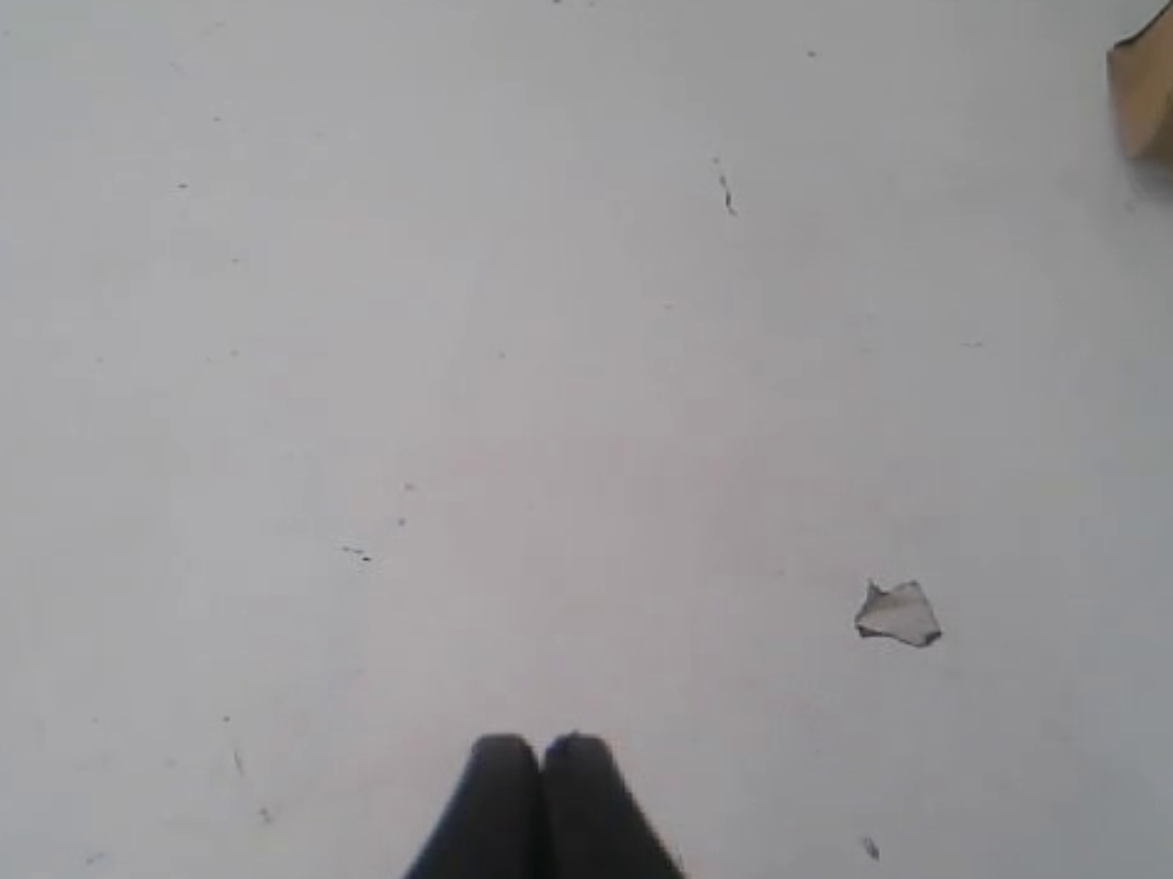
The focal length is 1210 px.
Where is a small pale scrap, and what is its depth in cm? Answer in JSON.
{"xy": [897, 616], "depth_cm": 31.3}
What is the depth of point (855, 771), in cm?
27.6
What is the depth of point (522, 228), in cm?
45.4
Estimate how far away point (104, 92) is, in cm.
53.5
